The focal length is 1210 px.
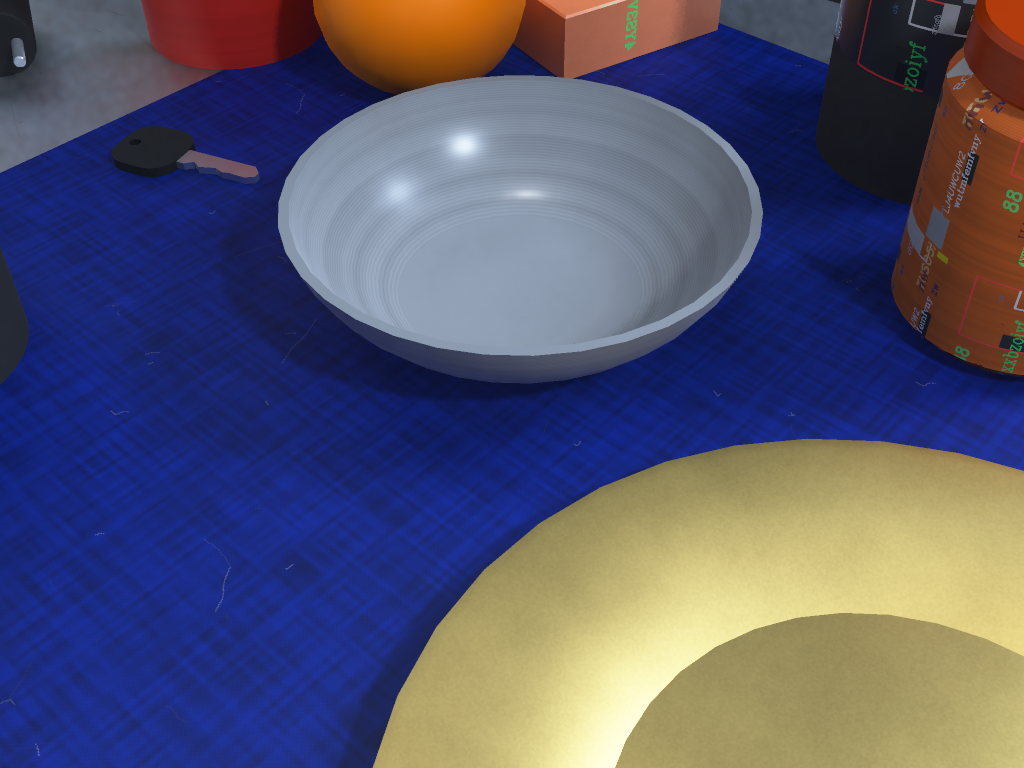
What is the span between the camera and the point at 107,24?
0.498 m

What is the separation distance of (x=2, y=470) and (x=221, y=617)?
0.264 feet

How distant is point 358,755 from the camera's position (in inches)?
10.06

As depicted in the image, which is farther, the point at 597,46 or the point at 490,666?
the point at 597,46

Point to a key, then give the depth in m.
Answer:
[173,155], 0.418 m

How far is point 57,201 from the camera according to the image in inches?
15.94

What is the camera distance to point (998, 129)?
29.4cm

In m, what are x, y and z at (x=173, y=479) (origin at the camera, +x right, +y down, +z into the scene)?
(-0.088, 0.025, 0.313)

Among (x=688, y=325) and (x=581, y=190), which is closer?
(x=688, y=325)

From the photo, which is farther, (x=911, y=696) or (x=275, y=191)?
(x=275, y=191)

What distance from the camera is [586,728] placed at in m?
0.252

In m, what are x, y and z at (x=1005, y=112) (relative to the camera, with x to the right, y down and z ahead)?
(0.120, -0.066, 0.294)

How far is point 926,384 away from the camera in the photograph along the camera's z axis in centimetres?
33.7

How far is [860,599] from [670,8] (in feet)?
0.894

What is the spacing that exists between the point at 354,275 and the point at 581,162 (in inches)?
3.44

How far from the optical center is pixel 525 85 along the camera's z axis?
0.389m

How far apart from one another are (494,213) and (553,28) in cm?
10.1

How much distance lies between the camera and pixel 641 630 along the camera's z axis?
0.880 feet
